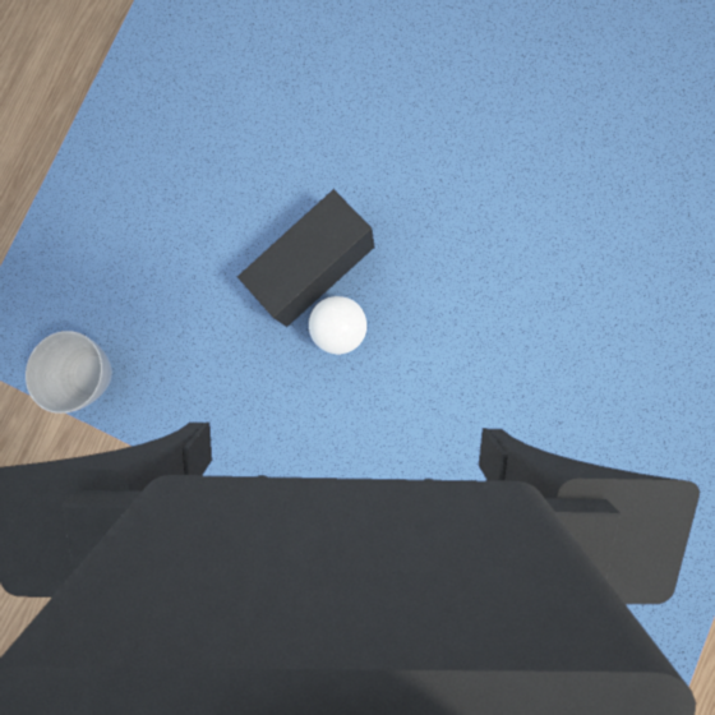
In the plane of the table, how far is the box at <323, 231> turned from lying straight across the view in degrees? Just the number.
42

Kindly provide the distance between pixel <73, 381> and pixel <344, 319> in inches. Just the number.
14.5

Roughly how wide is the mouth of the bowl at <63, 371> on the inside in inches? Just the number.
3.7

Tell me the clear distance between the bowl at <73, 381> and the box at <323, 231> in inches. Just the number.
7.4

